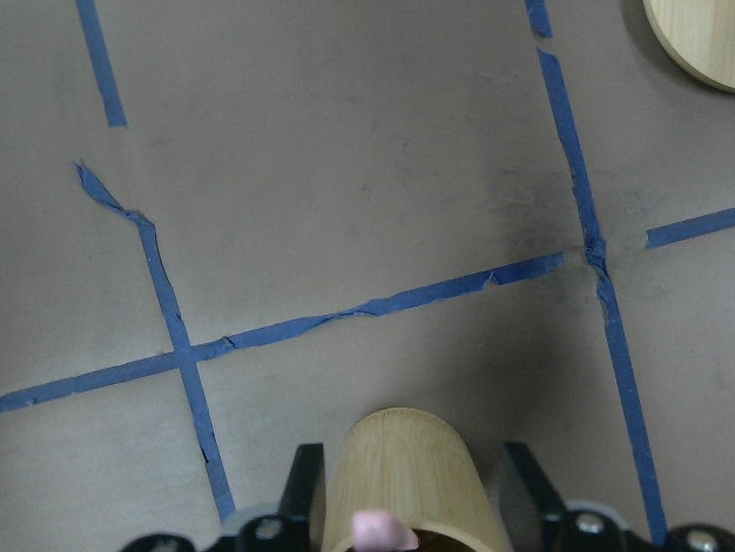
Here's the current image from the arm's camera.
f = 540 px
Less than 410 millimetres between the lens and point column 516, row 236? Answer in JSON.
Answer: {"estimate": true}
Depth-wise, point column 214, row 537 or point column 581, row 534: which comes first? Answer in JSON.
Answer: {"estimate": "point column 581, row 534"}
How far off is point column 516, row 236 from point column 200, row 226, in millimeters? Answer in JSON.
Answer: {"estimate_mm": 176}
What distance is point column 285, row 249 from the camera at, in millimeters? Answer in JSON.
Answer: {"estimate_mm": 304}
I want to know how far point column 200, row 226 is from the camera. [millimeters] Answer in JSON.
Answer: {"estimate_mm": 306}
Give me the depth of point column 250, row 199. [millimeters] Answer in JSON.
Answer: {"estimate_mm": 303}
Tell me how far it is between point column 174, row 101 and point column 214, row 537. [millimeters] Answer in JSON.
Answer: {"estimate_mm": 251}
